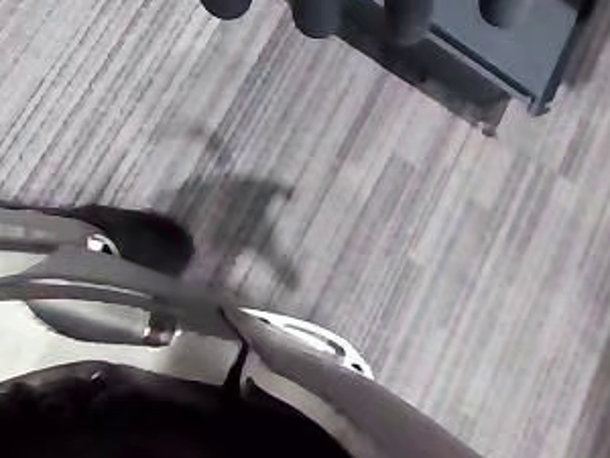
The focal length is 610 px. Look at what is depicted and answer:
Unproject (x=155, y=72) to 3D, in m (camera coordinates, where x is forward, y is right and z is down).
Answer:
(0.590, -0.138, -0.148)

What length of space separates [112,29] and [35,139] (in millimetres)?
119

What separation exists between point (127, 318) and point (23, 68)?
1.548ft

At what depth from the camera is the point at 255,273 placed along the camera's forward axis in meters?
0.614

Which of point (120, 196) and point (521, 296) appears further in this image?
point (521, 296)

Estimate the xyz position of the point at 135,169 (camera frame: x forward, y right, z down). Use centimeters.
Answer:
(58.8, -15.3, -5.6)

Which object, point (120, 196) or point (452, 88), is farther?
point (452, 88)

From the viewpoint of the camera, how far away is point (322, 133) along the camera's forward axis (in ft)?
2.060

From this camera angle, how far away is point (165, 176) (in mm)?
594

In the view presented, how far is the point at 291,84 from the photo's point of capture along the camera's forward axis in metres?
0.620

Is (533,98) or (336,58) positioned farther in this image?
(336,58)

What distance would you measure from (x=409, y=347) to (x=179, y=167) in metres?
0.294

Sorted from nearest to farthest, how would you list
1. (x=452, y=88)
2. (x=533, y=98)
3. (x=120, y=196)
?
1. (x=533, y=98)
2. (x=120, y=196)
3. (x=452, y=88)

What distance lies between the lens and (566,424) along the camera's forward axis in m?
0.685

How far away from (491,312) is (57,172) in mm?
453

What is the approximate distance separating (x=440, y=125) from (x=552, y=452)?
385mm

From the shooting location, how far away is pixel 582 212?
0.694m

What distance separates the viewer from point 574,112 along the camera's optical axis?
2.280 feet

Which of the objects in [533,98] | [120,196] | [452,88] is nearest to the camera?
[533,98]

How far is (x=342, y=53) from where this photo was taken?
0.632 metres

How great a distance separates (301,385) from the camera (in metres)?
0.144

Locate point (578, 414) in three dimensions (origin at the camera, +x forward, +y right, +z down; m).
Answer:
(0.688, 0.311, 0.210)

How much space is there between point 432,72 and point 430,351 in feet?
0.983
